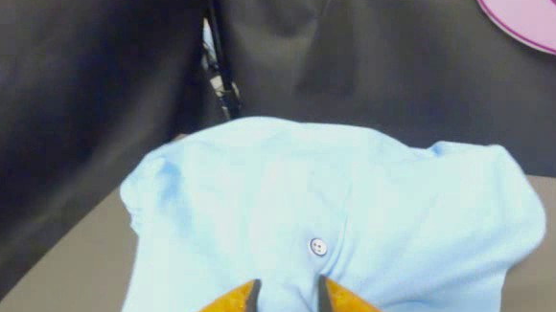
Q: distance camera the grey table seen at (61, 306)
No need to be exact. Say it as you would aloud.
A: One hundred seventy-two millimetres.
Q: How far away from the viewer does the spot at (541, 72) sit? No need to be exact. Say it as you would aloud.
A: Three hundred twenty-three millimetres.
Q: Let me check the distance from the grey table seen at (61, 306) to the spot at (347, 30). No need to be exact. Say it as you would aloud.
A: Four hundred ninety-one millimetres.
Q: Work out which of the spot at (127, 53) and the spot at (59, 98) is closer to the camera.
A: The spot at (59, 98).
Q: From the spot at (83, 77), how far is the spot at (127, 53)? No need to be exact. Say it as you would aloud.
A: Sixty-three millimetres.
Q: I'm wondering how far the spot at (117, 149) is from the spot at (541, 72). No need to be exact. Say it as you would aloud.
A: Five hundred eighty-three millimetres.
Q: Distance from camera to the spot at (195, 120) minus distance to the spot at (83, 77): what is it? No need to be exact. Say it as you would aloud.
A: One hundred fifty-four millimetres.
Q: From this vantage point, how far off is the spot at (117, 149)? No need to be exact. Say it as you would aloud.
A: Three hundred thirty-three millimetres.
